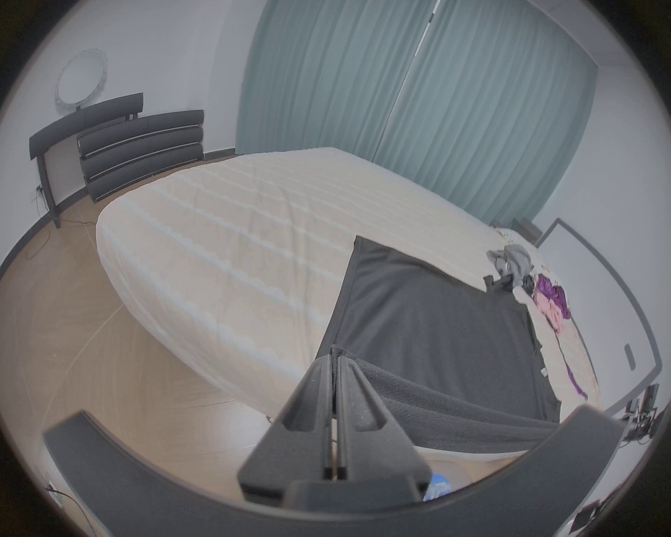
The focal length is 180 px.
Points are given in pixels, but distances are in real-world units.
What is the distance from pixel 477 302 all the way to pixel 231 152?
2627mm

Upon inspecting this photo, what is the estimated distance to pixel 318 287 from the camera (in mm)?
264

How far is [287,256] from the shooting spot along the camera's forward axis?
0.942ft

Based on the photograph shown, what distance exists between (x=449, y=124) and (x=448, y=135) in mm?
95

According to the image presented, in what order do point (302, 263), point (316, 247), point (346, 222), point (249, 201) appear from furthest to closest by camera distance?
point (346, 222), point (249, 201), point (316, 247), point (302, 263)

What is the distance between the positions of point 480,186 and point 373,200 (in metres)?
1.463

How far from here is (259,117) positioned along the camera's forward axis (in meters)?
1.515

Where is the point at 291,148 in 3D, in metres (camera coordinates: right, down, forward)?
(-0.436, -1.250, 1.638)

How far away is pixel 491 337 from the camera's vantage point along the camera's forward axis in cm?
28.3

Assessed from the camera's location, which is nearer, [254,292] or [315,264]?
[254,292]

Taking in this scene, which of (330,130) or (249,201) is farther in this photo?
(330,130)

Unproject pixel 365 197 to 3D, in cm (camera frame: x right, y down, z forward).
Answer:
(10.4, -24.0, 58.2)

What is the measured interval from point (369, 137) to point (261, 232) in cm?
158.6

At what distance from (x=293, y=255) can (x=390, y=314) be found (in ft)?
0.587

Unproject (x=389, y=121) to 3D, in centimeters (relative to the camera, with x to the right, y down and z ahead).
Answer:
(46.8, -125.0, 123.6)

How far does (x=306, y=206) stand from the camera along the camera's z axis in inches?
16.51

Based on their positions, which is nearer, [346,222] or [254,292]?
[254,292]

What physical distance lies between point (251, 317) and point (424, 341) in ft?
0.794

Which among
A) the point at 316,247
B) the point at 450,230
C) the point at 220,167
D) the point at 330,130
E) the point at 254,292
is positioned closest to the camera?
the point at 254,292

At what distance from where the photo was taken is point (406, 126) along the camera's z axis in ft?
3.997

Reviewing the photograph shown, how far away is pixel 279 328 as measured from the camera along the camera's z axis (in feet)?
0.669

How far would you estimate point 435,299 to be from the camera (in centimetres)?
31.4

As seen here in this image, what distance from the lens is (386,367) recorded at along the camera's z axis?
0.653ft
